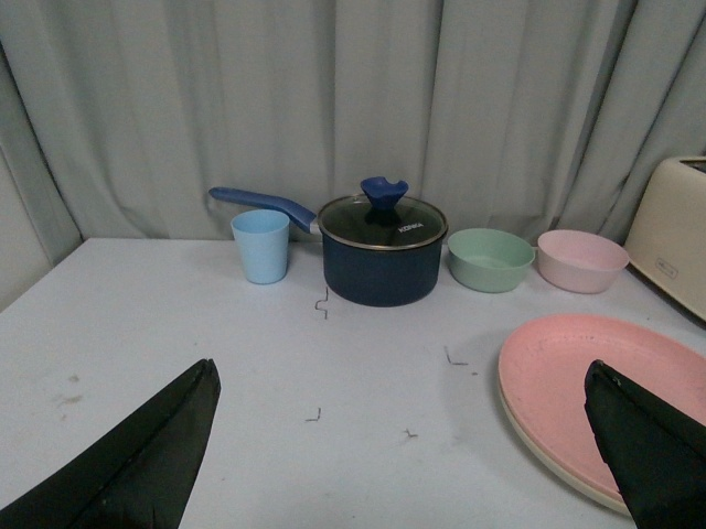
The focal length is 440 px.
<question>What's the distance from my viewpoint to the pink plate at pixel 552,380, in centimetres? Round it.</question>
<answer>44 cm.</answer>
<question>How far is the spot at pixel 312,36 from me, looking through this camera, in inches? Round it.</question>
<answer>Estimated at 21 in.</answer>
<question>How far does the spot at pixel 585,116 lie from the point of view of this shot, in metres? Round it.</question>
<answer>0.57 m or so.</answer>
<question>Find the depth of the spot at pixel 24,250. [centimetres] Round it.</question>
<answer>It's about 59 cm away.</answer>
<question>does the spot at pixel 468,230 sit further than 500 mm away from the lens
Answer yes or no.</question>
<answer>yes</answer>
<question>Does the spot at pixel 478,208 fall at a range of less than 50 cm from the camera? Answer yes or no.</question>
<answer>no</answer>
